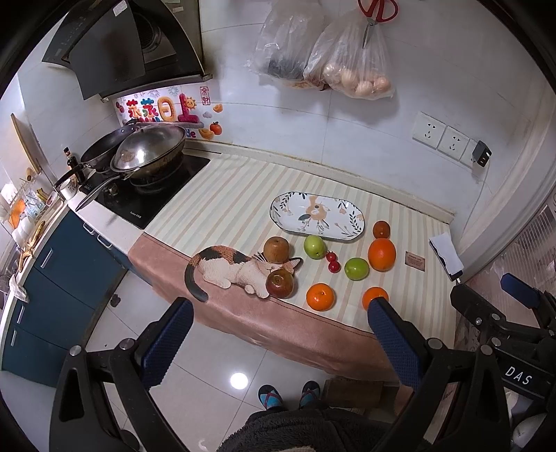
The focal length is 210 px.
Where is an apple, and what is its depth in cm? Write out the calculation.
Location: (313, 245)
Edge pixels: (315, 235), (315, 259)
Size in the image = 259 - 235 = 24 px
Real size ≈ 5.9 cm
Distance = focal length · real size / size in the image = 210 · 5.9 / 24 = 51.6 cm
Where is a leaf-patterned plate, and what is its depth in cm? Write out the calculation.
Location: (305, 214)
Edge pixels: (270, 208), (364, 223)
Size in the image = √((364 - 270)² + (223 - 208)²) = 95 px
Real size ≈ 28.1 cm
Distance = focal length · real size / size in the image = 210 · 28.1 / 95 = 62.1 cm
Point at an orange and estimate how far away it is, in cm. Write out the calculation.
Location: (321, 297)
Edge pixels: (320, 283), (320, 311)
Size in the image = 311 - 283 = 28 px
Real size ≈ 6.2 cm
Distance = focal length · real size / size in the image = 210 · 6.2 / 28 = 46.5 cm
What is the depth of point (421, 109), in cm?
41.9
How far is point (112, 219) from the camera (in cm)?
62.2
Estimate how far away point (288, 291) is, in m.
0.457
